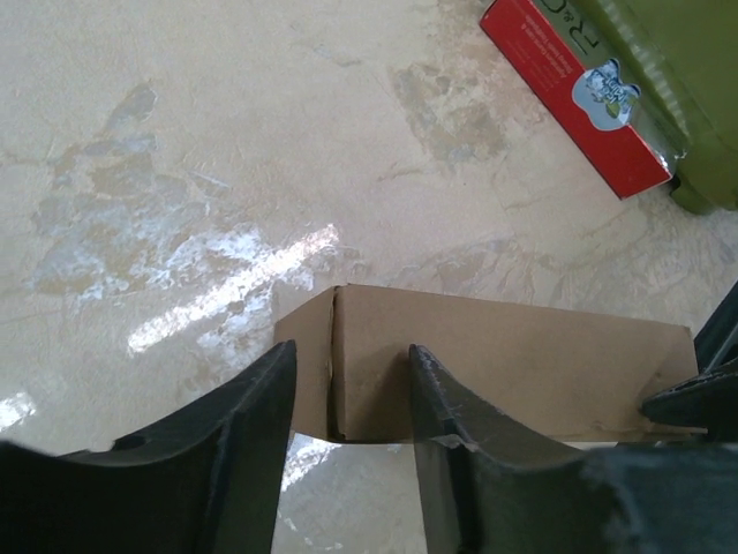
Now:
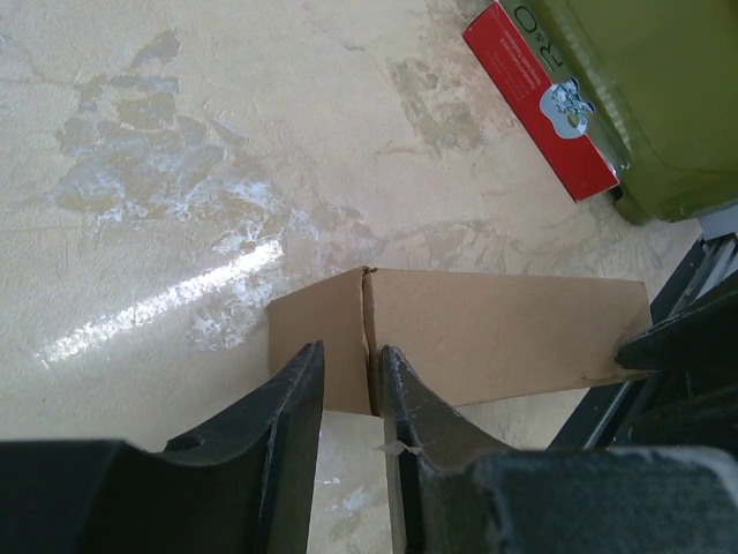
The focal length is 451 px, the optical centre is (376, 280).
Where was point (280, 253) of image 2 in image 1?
[271, 309]
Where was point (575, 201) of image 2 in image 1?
[621, 199]
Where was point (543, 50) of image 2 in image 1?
[574, 31]
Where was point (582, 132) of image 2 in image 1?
[624, 122]
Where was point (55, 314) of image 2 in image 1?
[40, 404]
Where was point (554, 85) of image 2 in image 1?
[587, 72]
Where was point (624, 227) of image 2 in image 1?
[683, 220]
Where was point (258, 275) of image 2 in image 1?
[248, 336]
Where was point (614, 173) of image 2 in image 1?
[665, 166]
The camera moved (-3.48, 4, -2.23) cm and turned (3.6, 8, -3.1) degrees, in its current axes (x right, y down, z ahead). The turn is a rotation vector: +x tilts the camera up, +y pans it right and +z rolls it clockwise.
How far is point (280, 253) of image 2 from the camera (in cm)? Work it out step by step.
Match in image 1: (271, 309)
Lens distortion: small
Corrected for the turn = (271, 309) rotated by (-3.6, -8, 3.1) degrees = (199, 332)
Disparity in x = 199 - 280 = -81 px
Pixels from centre = 199 - 376 = -177 px
Depth = (focal length × move right - pixels from centre × move ahead) / disparity = (451 × (-3.48) - (-177) × (-2.23)) / (-81) = (-1569.48 - 394.71) / (-81) = -1964.19 / (-81) = 24.2 cm
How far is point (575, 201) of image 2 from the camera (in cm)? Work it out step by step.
Match in image 1: (621, 199)
Lens distortion: small
Corrected for the turn = (621, 199) rotated by (-3.6, -8, 3.1) degrees = (546, 243)
Disparity in y = 243 - 201 = 42 px
Pixels from centre = 243 - 280 = -37 px
Depth = (focal length × move down - pixels from centre × move ahead) / disparity = (451 × 4 - (-37) × (-2.23)) / 42 = (1804 - 82.51) / 42 = 1721.49 / 42 = 41.0 cm
